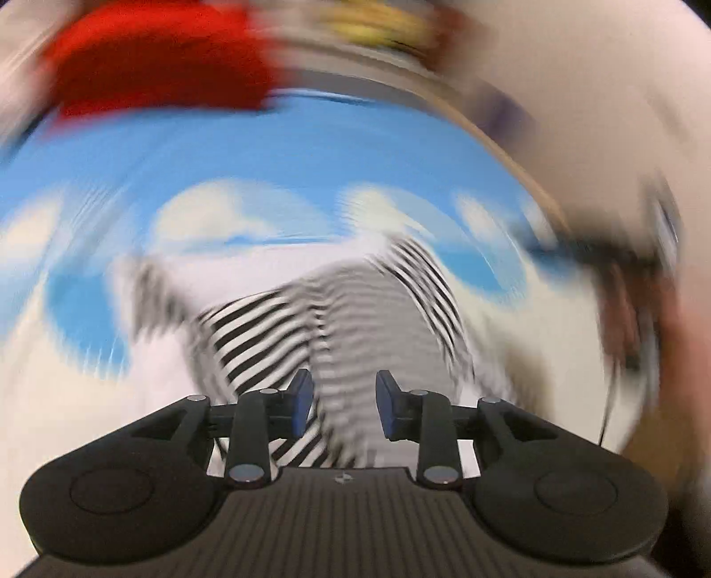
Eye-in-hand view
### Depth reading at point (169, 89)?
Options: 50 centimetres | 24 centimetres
50 centimetres

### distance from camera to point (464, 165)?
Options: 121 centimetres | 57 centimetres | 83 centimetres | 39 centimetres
83 centimetres

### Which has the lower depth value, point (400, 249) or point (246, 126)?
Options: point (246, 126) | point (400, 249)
point (400, 249)

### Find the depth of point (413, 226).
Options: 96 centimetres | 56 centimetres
56 centimetres

